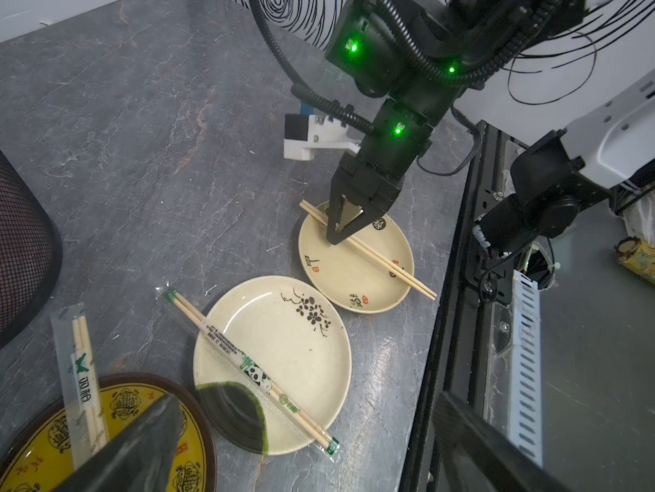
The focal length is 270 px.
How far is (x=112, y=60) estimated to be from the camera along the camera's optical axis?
0.402m

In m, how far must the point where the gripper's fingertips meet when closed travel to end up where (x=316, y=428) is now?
0.171

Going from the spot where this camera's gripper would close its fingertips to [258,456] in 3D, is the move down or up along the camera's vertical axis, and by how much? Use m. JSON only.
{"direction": "down", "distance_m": 0.120}

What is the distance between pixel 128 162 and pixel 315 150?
23.7 centimetres

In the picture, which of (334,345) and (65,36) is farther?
(65,36)

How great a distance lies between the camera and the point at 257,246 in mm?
327

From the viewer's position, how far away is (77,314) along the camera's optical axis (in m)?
0.217

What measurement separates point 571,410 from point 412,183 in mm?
336

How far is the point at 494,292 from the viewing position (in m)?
0.382

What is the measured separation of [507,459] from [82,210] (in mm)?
390

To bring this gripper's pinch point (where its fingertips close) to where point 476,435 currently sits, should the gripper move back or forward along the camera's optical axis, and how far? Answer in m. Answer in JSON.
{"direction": "back", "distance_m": 0.020}

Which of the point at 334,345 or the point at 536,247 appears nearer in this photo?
the point at 334,345

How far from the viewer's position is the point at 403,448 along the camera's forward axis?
272 millimetres

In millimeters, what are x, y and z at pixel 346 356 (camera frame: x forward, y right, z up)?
(280, 18, -105)

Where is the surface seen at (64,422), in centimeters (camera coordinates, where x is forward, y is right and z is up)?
(19.6, -20.5, -12.8)

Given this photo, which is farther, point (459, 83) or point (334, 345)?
point (334, 345)

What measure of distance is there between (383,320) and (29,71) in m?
0.566

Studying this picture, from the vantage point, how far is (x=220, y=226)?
1.068 ft

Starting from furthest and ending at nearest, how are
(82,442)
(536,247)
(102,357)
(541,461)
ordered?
(536,247), (541,461), (102,357), (82,442)

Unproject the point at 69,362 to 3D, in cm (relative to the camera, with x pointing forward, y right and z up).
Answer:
(20.1, -20.6, -8.6)

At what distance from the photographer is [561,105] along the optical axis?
1.830 feet

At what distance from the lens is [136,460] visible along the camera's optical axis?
67 millimetres

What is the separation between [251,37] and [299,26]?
0.146 metres

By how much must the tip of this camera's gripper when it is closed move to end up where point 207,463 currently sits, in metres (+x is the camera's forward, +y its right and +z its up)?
(0.116, -0.089, -0.110)

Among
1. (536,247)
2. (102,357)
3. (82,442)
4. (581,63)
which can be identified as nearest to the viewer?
(82,442)

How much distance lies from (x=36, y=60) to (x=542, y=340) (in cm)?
78.5

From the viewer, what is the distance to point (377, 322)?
0.328 m
